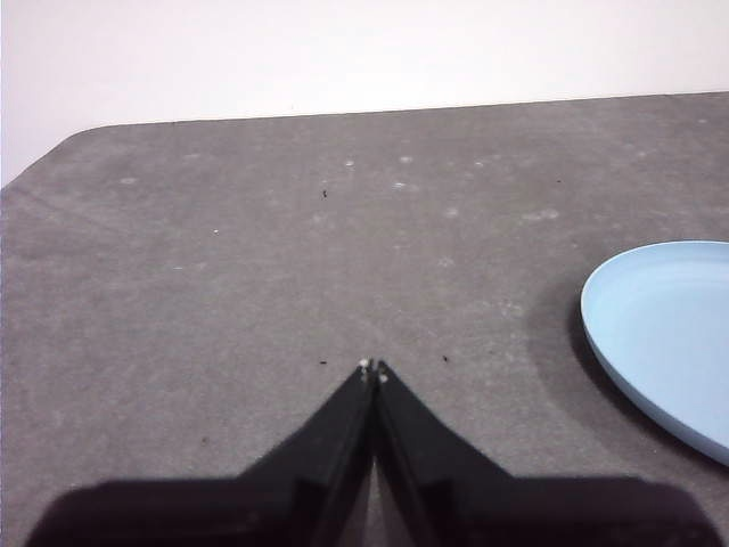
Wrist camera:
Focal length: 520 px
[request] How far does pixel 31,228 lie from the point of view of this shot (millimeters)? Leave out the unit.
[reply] 469
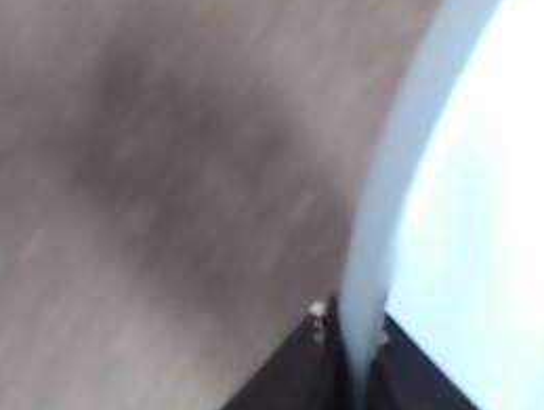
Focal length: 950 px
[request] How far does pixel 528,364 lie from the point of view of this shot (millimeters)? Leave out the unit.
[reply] 163
